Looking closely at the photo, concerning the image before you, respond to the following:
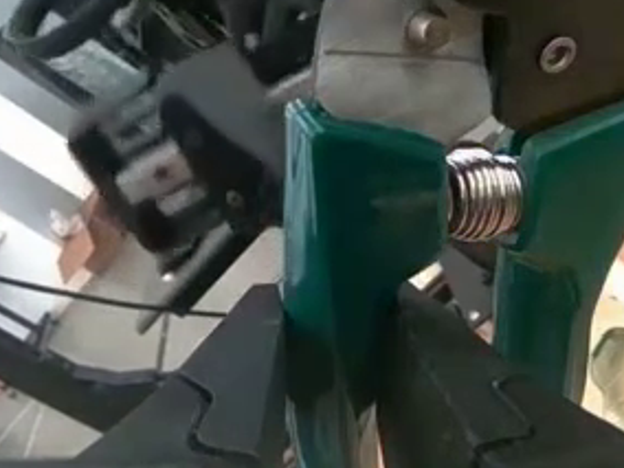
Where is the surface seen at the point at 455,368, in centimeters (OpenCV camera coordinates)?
(1.5, 1.4, 7.8)

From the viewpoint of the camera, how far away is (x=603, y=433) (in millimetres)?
66

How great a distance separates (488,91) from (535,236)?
2.2cm

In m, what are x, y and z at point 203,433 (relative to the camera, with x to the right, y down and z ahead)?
(-0.009, 0.017, 0.062)

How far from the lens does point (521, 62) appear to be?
8.4cm

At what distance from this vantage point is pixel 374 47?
8.1cm

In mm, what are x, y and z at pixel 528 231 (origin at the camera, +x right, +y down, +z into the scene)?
(28, 0, 96)

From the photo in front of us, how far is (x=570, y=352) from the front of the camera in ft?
0.361

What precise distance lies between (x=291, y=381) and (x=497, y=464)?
1.63 inches

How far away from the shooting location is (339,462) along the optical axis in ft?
0.341

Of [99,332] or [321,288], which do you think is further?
[99,332]

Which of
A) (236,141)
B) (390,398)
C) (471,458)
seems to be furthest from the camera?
(236,141)

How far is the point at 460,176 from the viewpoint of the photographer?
0.089 metres

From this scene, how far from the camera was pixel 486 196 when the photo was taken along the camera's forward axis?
0.091m

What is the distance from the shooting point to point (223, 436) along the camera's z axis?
0.203 feet

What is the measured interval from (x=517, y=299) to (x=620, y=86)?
34mm

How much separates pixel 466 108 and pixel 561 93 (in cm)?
1.2

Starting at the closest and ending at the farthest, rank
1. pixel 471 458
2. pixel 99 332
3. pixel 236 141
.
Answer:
pixel 471 458
pixel 236 141
pixel 99 332

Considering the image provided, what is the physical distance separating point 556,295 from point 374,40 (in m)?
0.047

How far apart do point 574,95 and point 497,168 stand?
0.49 inches

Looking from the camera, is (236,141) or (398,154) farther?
(236,141)

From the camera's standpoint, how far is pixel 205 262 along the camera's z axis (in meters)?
1.187
